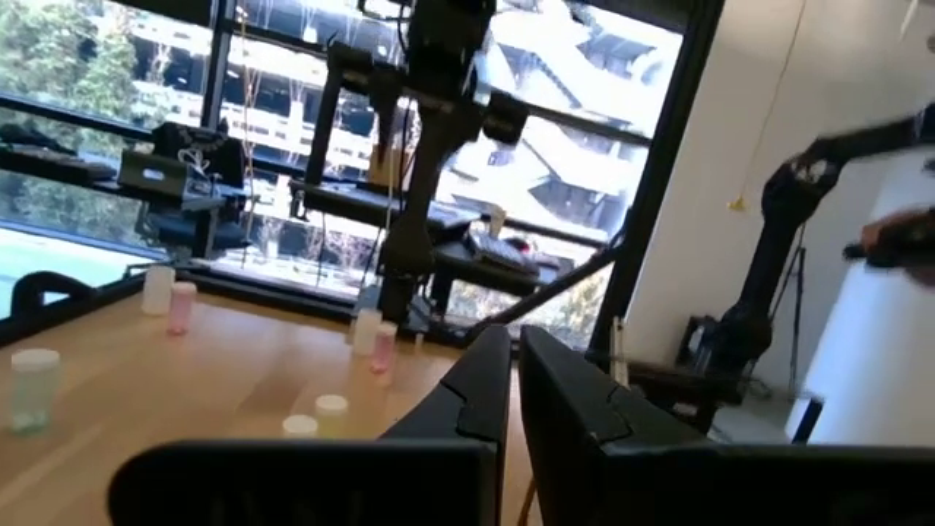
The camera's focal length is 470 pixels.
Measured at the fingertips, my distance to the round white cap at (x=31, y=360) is 43.4 cm.
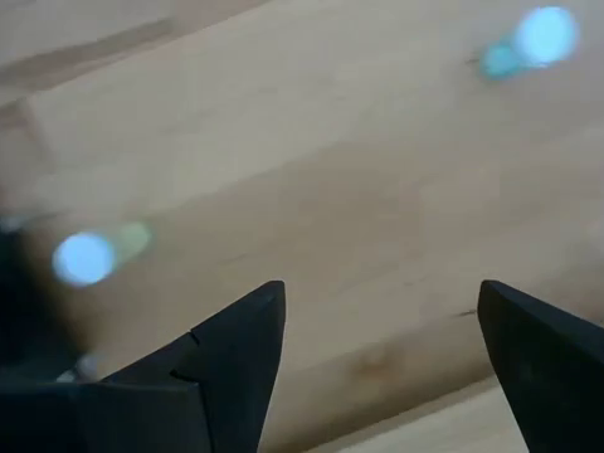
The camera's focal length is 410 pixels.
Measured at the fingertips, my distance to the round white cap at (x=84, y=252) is 18.0 cm.
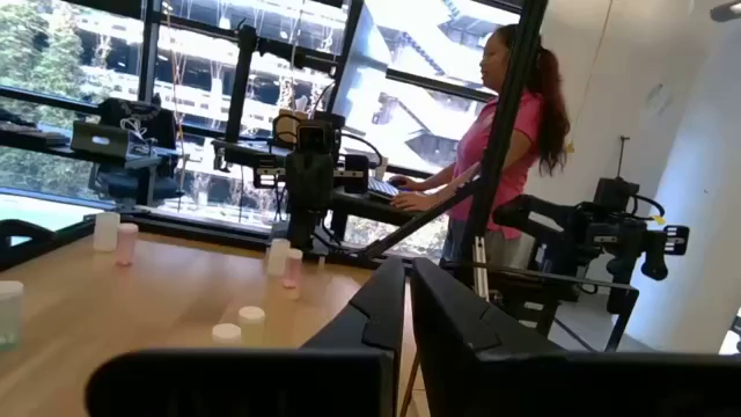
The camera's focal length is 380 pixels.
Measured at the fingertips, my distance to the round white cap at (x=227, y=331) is 30.7 cm.
